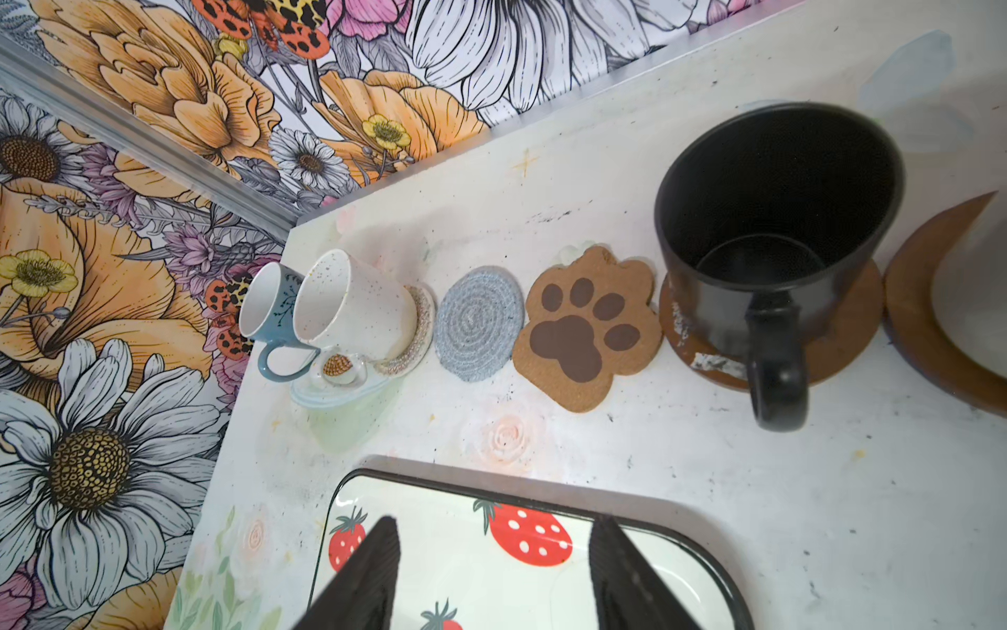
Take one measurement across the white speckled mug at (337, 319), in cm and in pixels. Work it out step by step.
Physical size: about 11.8 cm
Edge pixels: (297, 297), (400, 354)
Size in the image = sqrt((400 - 297)^2 + (354 - 297)^2) = 118 px
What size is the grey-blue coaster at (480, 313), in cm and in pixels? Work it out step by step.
Physical size: about 10.6 cm
Edge pixels: (457, 375), (500, 268)
Size in the image = sqrt((500 - 457)^2 + (375 - 268)^2) = 115 px
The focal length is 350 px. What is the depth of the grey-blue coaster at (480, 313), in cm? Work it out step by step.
Depth = focal length * physical size / size in the image = 350 * 10.6 / 115 = 32.3 cm
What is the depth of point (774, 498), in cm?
19.4
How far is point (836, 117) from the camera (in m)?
0.14
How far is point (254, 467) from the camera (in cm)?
49.6
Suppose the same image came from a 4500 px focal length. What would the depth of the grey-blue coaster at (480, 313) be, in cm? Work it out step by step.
Depth = focal length * physical size / size in the image = 4500 * 10.6 / 115 = 414.8 cm
